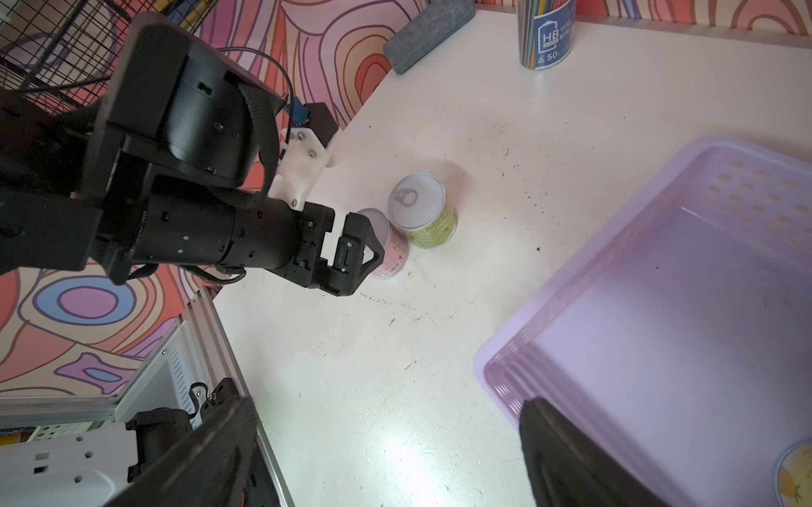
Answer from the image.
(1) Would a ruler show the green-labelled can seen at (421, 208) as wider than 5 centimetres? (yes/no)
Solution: Yes
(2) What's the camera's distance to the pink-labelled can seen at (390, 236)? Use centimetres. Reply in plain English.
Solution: The depth of the pink-labelled can seen at (390, 236) is 35.6 centimetres.
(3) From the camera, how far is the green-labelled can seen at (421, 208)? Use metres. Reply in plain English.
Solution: From where the picture was taken, the green-labelled can seen at (421, 208) is about 0.344 metres away.
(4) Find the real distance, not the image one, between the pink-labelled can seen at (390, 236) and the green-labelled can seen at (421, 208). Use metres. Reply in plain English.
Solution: The direct distance between the pink-labelled can seen at (390, 236) and the green-labelled can seen at (421, 208) works out to 0.050 metres.
